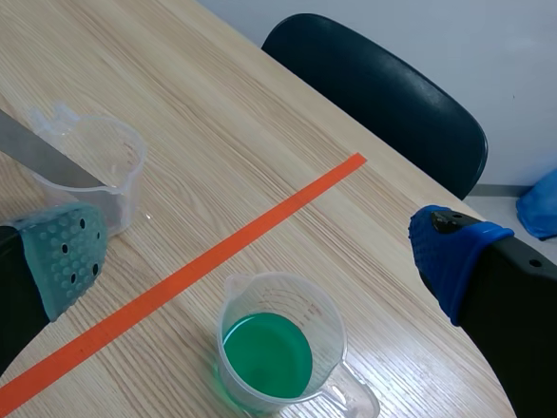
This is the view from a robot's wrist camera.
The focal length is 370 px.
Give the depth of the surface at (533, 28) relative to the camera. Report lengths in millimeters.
1060
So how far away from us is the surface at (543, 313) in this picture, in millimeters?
67
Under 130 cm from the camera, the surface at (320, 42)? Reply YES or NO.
YES.
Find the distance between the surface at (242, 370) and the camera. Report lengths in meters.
0.306
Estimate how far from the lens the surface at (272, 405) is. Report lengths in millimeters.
258
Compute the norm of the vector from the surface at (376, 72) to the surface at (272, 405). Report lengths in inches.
21.0
